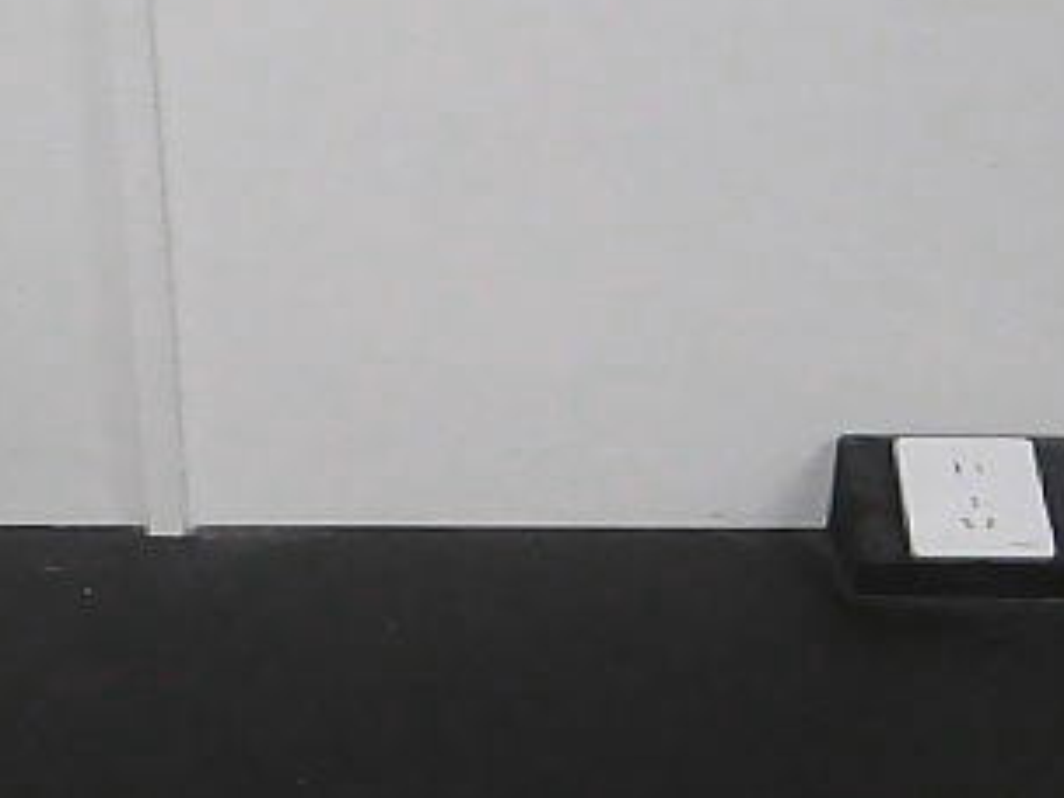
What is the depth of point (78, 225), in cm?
105.0
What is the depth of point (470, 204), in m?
1.04
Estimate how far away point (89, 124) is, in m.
1.02
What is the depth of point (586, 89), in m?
1.01
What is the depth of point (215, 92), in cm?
101.4
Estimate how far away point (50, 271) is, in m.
1.06
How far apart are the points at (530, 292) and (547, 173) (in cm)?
7.5
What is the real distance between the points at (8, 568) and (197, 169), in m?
0.28
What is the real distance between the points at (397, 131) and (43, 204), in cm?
21.6
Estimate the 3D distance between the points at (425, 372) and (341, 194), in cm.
12.4
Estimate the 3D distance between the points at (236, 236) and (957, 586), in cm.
48.1
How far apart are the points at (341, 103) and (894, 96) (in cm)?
32.1
